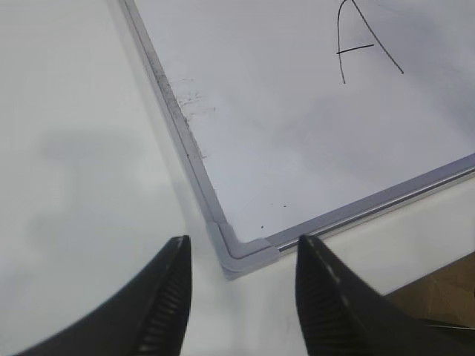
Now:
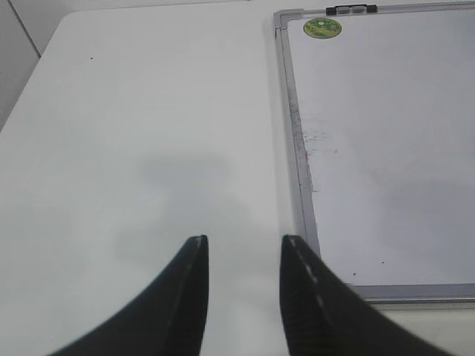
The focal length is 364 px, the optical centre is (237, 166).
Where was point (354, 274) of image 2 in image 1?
[262, 227]
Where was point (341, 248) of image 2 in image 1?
[245, 206]
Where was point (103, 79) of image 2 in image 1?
out of view
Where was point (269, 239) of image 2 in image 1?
[172, 222]
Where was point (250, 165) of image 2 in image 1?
[130, 149]
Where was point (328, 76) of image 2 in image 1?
[185, 29]
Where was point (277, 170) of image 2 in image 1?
[161, 147]
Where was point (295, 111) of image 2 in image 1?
[162, 76]
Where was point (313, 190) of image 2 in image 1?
[203, 157]
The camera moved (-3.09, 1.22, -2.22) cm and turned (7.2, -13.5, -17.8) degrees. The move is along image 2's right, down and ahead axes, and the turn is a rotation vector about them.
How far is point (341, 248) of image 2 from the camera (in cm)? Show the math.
In image 1: (245, 206)
Lens distortion: small
With the camera's turn undone = (245, 206) rotated by (-7.2, 13.5, 17.8) degrees = (312, 269)
Parallax in x = 312 - 341 = -29 px
Pixels from centre = 312 - 237 = 75 px
Depth = (focal length × move right - pixels from centre × move ahead) / parallax = (364 × (-3.09) - 75 × (-2.22)) / (-29) = (-1124.76 - (-166.5)) / (-29) = -958.26 / (-29) = 33.0 cm
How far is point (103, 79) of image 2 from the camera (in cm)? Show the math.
In image 1: out of view, so can't triangulate
Depth by eye ≈ 50.0 cm
